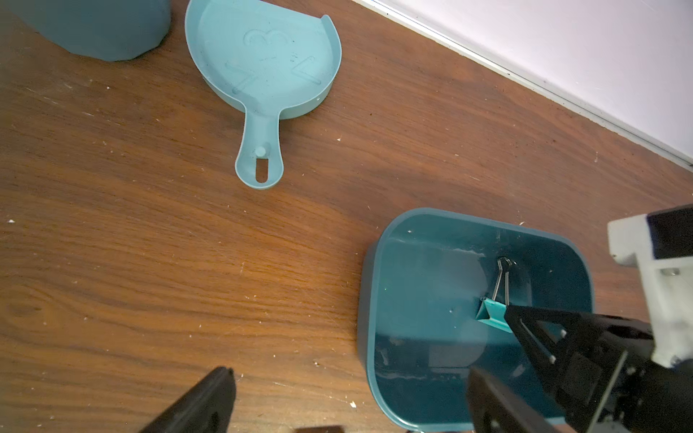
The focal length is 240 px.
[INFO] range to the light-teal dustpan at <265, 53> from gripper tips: 286 mm
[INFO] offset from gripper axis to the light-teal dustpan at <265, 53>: left: 84 mm; up: 129 mm
